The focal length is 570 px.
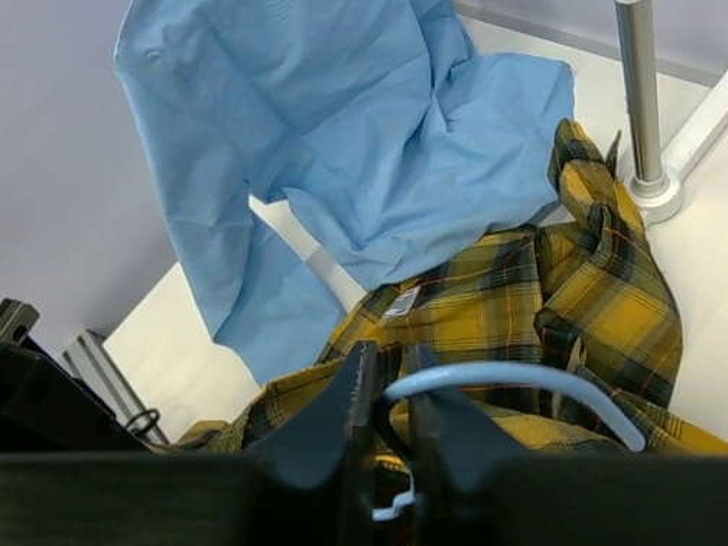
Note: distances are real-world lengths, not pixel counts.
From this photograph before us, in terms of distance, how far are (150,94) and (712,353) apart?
21.55 inches

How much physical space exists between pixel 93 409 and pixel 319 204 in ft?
1.615

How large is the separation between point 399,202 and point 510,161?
136 millimetres

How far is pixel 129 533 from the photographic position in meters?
0.032

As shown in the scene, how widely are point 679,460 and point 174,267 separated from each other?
866 mm

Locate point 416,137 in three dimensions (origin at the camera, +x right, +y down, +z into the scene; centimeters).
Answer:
(6.5, -16.6, 69.5)

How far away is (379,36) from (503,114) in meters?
0.172

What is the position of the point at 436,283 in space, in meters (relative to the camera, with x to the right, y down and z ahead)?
(0.077, 0.011, 0.590)

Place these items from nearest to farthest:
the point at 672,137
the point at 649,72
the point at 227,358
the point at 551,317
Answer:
the point at 649,72 < the point at 551,317 < the point at 672,137 < the point at 227,358

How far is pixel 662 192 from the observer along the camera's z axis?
1.766ft

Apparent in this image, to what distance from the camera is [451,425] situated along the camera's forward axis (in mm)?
90

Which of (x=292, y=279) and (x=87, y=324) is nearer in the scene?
(x=292, y=279)

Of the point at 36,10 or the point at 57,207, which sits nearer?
the point at 36,10

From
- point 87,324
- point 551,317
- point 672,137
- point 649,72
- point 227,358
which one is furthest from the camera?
point 87,324

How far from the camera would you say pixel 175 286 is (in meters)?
0.816

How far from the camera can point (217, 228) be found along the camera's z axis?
611 millimetres

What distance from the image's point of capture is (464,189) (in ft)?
2.143

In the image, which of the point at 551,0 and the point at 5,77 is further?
the point at 551,0

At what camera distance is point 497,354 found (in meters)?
0.530

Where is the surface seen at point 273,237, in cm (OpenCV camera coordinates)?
(-10.5, -4.1, 67.3)

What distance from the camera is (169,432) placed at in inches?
27.43

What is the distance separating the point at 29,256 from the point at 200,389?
11.17 inches

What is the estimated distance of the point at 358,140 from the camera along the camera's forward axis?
712 millimetres
